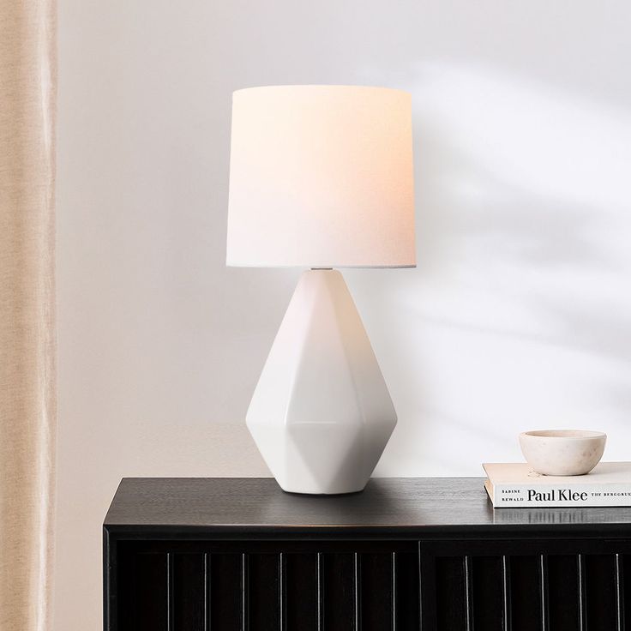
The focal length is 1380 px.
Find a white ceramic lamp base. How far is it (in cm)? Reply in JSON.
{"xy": [321, 394], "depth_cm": 178.7}
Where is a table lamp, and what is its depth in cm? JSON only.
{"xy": [322, 226], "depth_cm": 172.4}
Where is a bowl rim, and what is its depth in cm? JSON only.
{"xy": [564, 434], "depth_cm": 187.0}
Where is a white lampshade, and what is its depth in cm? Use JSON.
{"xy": [321, 178], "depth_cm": 172.7}
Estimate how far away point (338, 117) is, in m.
1.729
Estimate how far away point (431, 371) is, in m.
2.064
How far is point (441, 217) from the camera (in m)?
2.055
